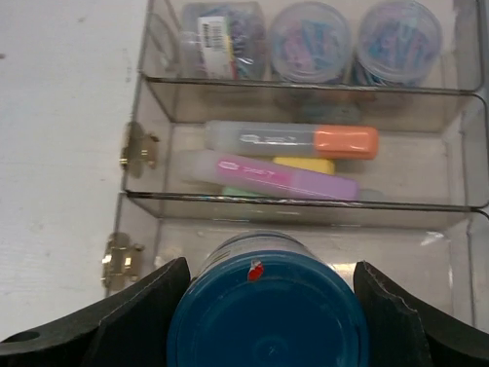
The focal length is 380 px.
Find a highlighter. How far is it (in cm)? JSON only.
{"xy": [250, 139], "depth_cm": 27.6}
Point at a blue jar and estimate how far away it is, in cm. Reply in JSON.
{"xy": [267, 340], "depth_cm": 11.3}
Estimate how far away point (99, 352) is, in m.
0.076
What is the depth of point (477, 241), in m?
0.292
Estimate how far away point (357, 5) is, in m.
0.331
